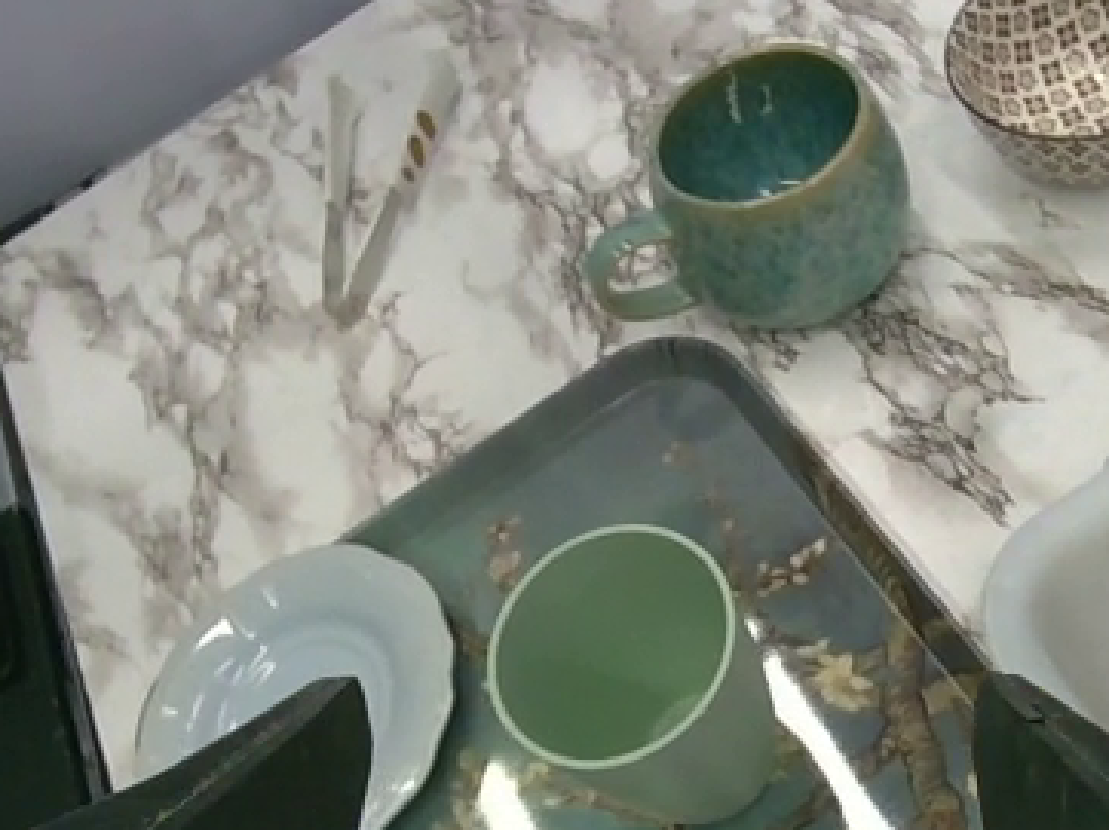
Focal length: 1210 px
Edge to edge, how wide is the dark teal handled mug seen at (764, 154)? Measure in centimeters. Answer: Around 10.5 cm
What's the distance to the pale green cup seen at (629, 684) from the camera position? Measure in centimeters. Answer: Around 42.7 cm
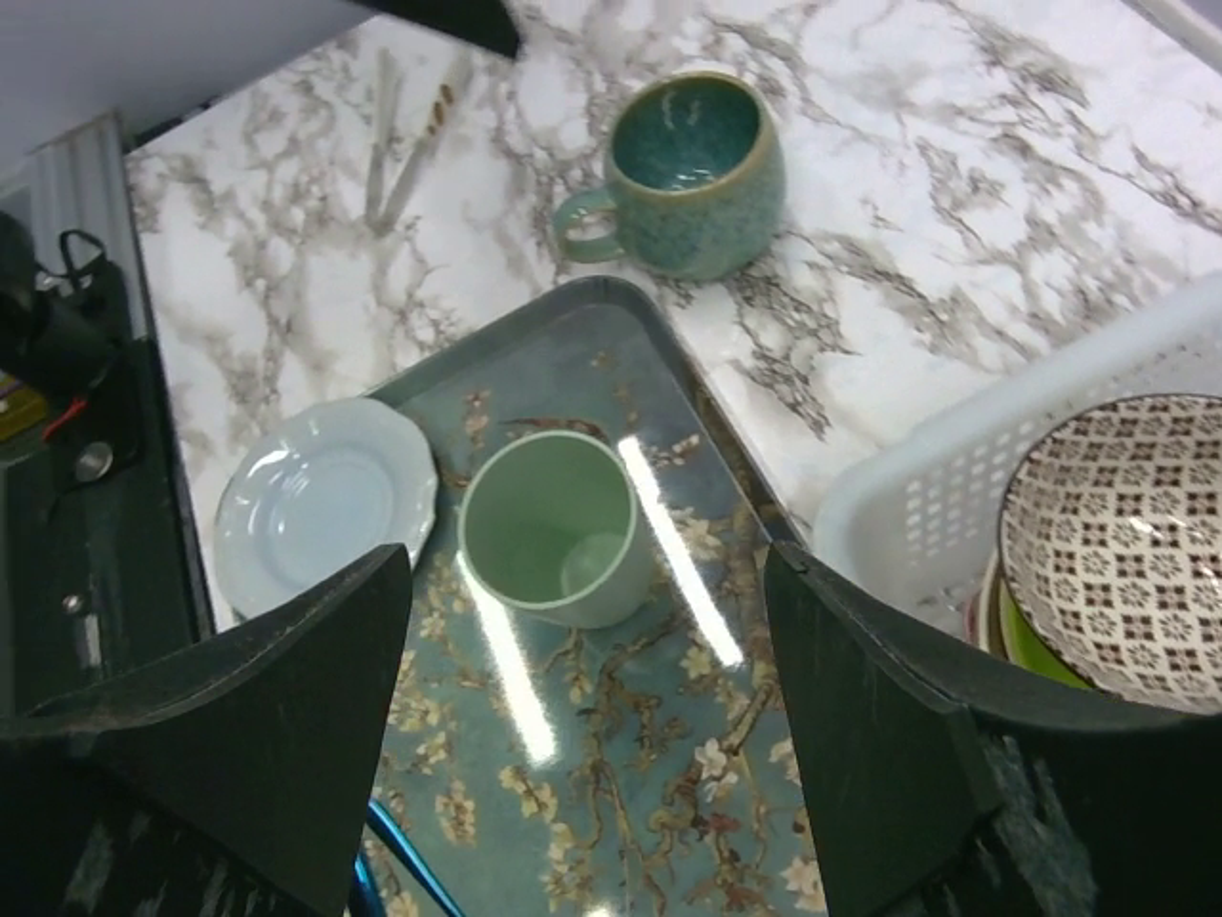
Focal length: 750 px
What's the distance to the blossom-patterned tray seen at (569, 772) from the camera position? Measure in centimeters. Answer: Around 37.5 cm
